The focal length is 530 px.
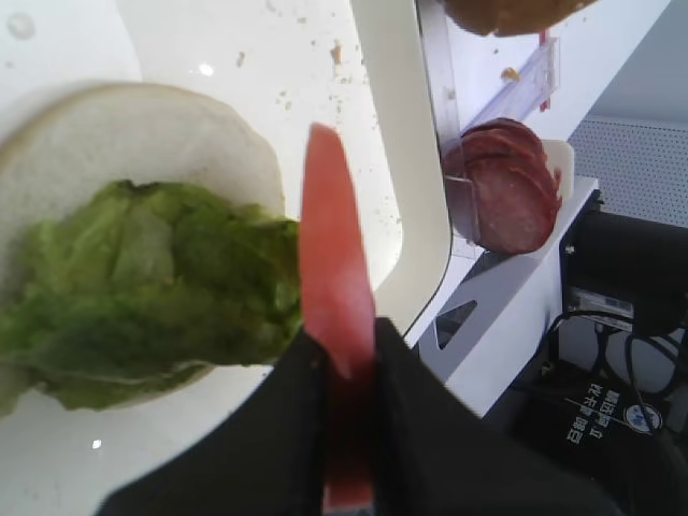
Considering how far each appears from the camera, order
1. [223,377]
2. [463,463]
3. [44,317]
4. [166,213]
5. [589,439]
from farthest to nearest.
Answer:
1. [589,439]
2. [223,377]
3. [166,213]
4. [44,317]
5. [463,463]

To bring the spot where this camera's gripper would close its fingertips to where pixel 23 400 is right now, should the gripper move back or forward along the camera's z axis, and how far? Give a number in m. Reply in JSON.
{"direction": "forward", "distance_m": 0.022}

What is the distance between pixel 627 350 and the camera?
0.453 meters

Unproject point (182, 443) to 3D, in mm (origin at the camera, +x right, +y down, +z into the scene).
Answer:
(-59, 76, 192)

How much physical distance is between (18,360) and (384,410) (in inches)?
2.98

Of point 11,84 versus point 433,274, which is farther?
point 433,274

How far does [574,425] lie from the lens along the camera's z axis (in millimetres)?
2702

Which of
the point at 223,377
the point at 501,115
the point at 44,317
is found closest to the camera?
the point at 44,317

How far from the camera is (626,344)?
45.1cm

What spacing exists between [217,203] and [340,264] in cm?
6.6

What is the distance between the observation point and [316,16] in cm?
19.3

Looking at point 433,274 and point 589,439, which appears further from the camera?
point 589,439

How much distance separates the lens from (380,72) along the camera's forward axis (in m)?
0.221

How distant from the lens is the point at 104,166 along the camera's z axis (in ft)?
0.432

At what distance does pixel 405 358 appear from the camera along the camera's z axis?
3.74 inches

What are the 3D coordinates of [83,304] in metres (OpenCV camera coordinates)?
(-0.054, 0.015, 0.109)

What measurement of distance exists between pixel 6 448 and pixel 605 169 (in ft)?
6.011

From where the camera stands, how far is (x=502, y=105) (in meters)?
0.330

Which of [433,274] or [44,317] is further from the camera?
[433,274]

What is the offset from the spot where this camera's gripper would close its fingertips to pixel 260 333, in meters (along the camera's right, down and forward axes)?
(-0.023, -0.002, 0.015)

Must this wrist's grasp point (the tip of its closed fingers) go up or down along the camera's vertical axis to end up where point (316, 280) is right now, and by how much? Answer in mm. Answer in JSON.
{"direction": "up", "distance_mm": 19}

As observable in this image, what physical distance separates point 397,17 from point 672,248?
303 millimetres

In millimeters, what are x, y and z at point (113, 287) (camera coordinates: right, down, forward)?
(-53, 12, 122)

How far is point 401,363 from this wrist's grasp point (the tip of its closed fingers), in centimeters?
3.0

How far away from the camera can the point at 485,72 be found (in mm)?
310

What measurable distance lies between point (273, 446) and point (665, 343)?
0.444m
